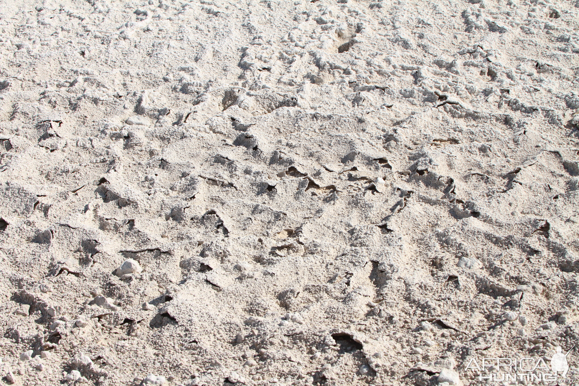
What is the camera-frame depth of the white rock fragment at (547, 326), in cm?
191.6
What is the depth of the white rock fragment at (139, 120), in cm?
237.3
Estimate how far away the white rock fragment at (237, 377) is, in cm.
189.1
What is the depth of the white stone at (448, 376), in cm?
186.1
